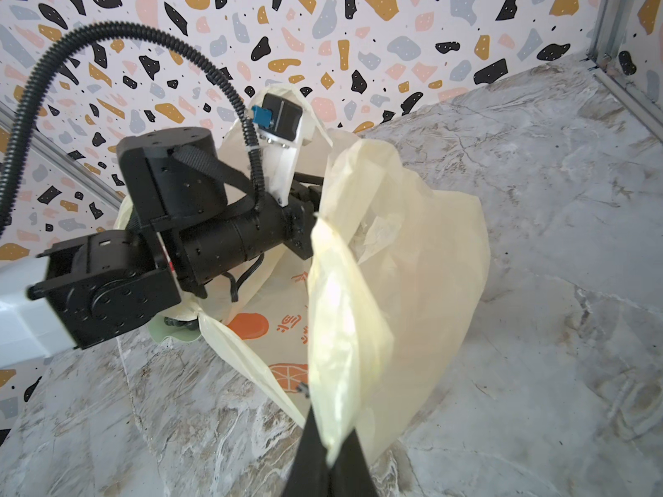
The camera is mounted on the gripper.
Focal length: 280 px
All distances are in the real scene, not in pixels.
[INFO] the spot at (211, 231) to the spot at (49, 20) dist: 649mm
[INFO] spatial distance the spot at (658, 475) to the spot at (3, 99): 1159mm
[INFO] sensor-to-spot at (3, 99) distance: 615mm
